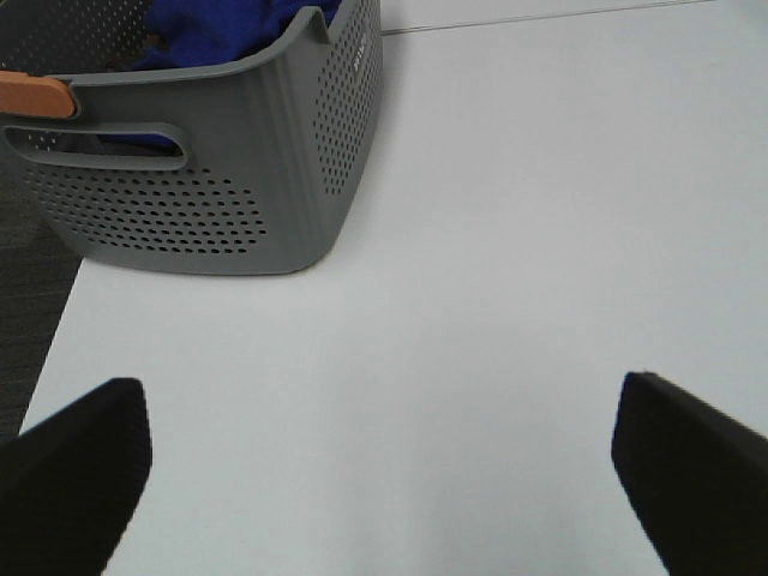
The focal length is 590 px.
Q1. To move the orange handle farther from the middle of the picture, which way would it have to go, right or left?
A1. Left

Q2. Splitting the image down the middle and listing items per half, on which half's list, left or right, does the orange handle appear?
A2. Left

